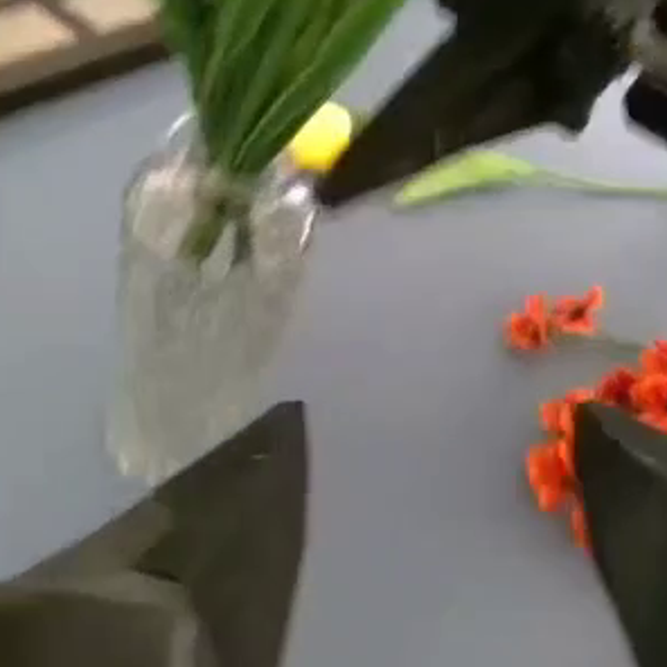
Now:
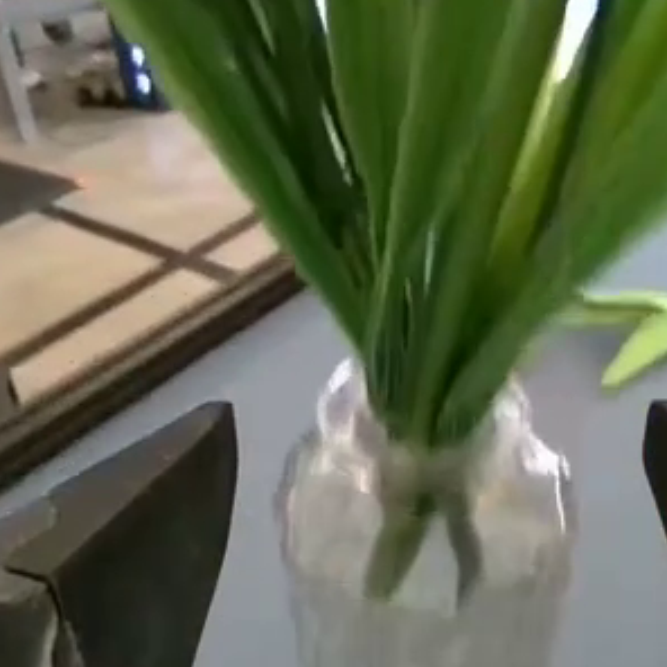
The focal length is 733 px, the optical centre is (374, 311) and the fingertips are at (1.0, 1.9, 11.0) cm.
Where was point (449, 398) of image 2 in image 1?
[245, 144]
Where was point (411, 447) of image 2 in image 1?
[219, 172]
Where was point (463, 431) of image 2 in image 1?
[253, 169]
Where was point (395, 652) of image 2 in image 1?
[182, 297]
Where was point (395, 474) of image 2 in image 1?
[205, 187]
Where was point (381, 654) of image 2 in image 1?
[174, 297]
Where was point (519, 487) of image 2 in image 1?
[281, 211]
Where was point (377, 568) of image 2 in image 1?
[183, 244]
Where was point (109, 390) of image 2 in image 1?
out of view
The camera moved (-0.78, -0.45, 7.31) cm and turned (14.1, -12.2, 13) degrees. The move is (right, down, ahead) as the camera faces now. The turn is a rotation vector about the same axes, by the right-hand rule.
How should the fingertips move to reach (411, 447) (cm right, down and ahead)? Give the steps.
Match in image 1: (219, 172)
Lens distortion: small
Corrected for the turn = (219, 172) rotated by (-14.1, 12.2, -13) degrees = (372, 374)
Parallax in y = 374 - 447 = -73 px
Pixels from centre = 374 - 311 = 63 px
Depth = (focal length * move down - pixels from centre * move ahead) / parallax = (733 * (-0.45) - 63 * 7.31) / (-73) = (-329.85 - 460.53) / (-73) = -790.38 / (-73) = 10.8 cm
Right of the camera = (x - centre x) * depth / focal length = (411 - 374) * 10.8 / 733 = 0.5 cm
Down from the camera = (y - centre y) * depth / focal length = (447 - 311) * 10.8 / 733 = 2.0 cm
Offset = (right, down, depth) - fingertips = (0.5, 2.0, 10.8) - (1.0, 1.9, 11.0) = (-0.5, 0.1, -0.2) cm
Would closing now pinch that exact spot? yes
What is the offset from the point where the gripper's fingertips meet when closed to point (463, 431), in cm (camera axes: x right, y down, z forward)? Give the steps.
Match in image 1: (253, 169)
Lens distortion: small
Corrected for the turn = (253, 169) rotated by (-14.1, 12.2, -13) degrees = (402, 363)
Parallax in y = 363 - 431 = -68 px
Pixels from centre = 363 - 311 = 52 px
Depth = (focal length * move down - pixels from centre * move ahead) / parallax = (733 * (-0.45) - 52 * 7.31) / (-68) = (-329.85 - 380.12) / (-68) = -709.97 / (-68) = 10.4 cm
Right of the camera = (x - centre x) * depth / focal length = (463 - 374) * 10.4 / 733 = 1.3 cm
Down from the camera = (y - centre y) * depth / focal length = (431 - 311) * 10.4 / 733 = 1.7 cm
Offset = (right, down, depth) - fingertips = (1.3, 1.7, 10.4) - (1.0, 1.9, 11.0) = (0.3, -0.2, -0.6) cm
Would closing now pinch that exact spot? yes
